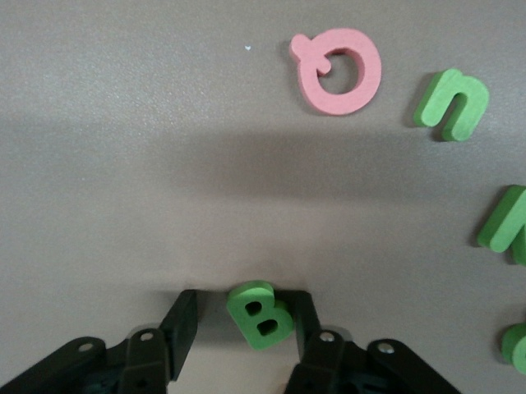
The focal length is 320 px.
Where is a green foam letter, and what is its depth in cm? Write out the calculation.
Location: (448, 85)
Opposite edges: (426, 92), (480, 119)
Size in pixels = sqrt((480 - 426)^2 + (119 - 92)^2) = 60 px
True size: about 2.5 cm
Distance from the camera = focal length * true size / size in pixels = 320 * 2.5 / 60 = 13.3 cm
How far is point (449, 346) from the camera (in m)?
0.161
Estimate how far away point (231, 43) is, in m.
0.130
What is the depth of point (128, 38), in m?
0.130
